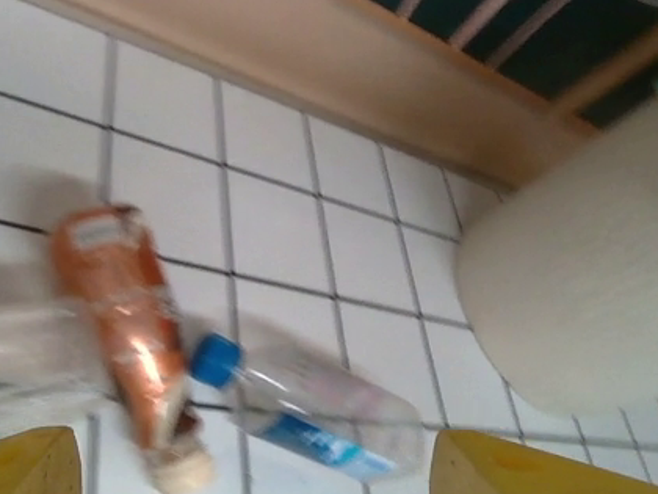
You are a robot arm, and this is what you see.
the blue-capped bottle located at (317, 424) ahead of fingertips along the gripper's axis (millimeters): 217
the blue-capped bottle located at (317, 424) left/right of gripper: right
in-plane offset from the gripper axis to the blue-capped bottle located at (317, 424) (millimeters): 40 to the right; 199 down
